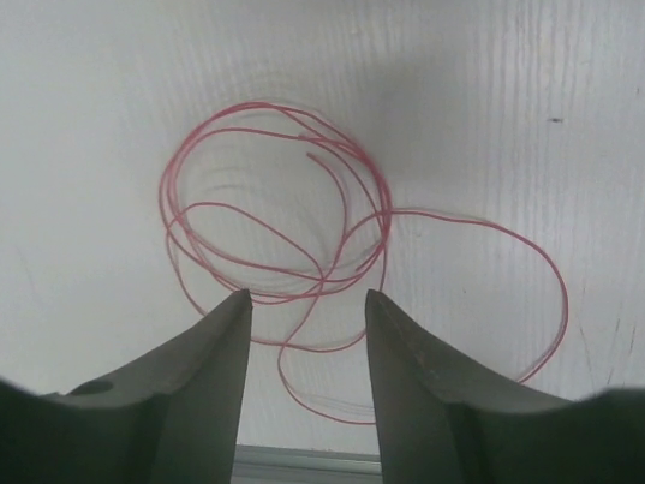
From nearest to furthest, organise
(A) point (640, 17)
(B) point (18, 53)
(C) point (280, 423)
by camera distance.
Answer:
(A) point (640, 17) → (B) point (18, 53) → (C) point (280, 423)

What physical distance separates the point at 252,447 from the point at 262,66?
222 mm

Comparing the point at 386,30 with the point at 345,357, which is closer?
the point at 386,30

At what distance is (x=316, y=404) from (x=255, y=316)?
2.48 inches

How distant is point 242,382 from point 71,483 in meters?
0.089

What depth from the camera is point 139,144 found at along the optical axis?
22.3 centimetres

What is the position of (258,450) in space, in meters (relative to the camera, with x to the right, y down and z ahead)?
(-0.040, 0.131, 0.289)

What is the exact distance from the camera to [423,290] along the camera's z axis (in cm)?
22.0

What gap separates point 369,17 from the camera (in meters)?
0.181

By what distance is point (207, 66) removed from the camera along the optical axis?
7.94 inches

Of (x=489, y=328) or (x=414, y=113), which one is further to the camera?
(x=489, y=328)

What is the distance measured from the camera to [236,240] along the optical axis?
0.232 metres

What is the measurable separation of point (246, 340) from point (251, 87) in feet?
0.369

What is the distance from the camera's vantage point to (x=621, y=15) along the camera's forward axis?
0.540 feet

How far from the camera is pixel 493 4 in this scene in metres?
0.171

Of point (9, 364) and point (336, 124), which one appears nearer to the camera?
point (336, 124)

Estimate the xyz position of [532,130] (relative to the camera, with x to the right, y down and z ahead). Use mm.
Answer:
(82, -43, 184)

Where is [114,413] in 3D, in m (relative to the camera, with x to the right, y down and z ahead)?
(-0.022, 0.019, 0.049)

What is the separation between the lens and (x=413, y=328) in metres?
0.110

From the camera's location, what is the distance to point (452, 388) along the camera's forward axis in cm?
7.5

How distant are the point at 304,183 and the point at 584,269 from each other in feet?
0.414

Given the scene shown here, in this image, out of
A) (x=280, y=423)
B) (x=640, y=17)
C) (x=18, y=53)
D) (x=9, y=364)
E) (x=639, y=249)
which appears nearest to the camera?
(x=640, y=17)

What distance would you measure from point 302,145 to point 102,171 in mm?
105
